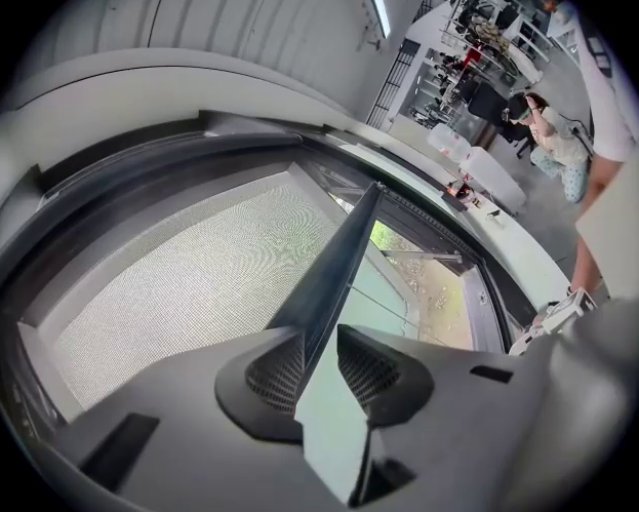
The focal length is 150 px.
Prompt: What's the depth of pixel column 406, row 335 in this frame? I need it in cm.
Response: 51.2 cm

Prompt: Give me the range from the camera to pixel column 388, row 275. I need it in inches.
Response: 23.7 in

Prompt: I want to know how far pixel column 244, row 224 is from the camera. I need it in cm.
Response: 34.2 cm

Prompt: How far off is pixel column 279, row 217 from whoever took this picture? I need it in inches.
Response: 16.4 in

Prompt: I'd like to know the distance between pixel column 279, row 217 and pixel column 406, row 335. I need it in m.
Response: 0.613 m

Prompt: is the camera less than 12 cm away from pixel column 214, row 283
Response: no

